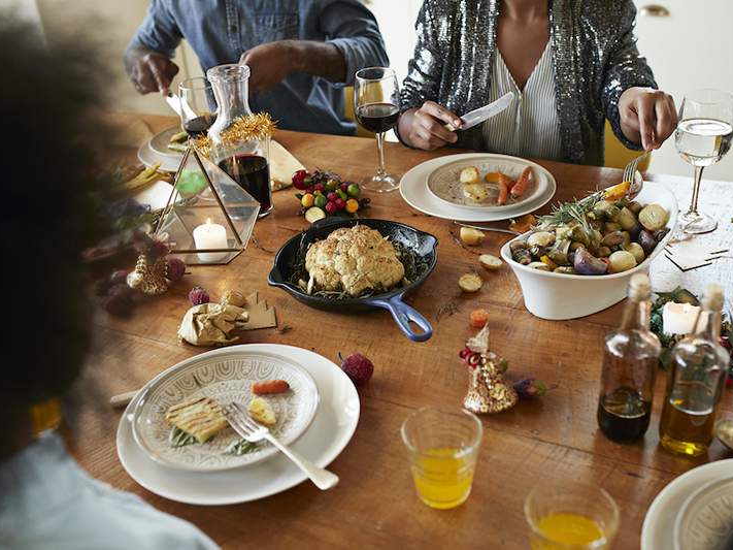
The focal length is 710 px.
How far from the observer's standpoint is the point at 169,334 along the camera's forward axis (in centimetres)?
123

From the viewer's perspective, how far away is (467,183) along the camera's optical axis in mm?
1648

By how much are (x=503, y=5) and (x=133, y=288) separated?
52.5 inches

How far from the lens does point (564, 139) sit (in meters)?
2.03

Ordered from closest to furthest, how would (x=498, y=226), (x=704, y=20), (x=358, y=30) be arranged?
(x=498, y=226), (x=358, y=30), (x=704, y=20)

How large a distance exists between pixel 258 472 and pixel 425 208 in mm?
824

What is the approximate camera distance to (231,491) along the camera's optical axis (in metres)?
0.87

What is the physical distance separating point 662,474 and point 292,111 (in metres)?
1.97

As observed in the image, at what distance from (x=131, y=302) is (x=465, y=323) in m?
0.54

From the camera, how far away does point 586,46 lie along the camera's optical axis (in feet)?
6.38

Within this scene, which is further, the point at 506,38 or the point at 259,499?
the point at 506,38

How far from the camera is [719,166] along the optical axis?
3.45 m

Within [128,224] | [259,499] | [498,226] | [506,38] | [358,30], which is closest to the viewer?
[128,224]

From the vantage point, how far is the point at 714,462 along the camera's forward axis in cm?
84

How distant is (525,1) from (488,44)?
0.15 m

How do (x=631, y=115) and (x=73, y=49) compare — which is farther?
(x=631, y=115)

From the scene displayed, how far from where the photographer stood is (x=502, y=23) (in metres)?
2.04

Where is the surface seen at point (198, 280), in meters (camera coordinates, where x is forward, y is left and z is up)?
(1.40, 0.33, -0.01)

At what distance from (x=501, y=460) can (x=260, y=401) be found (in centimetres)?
33

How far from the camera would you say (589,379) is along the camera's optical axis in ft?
3.42

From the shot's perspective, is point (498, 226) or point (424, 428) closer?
point (424, 428)

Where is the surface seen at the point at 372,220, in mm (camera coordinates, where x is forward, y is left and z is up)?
(1430, -12, 110)

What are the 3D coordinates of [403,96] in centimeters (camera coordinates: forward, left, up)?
(208, -11, 52)
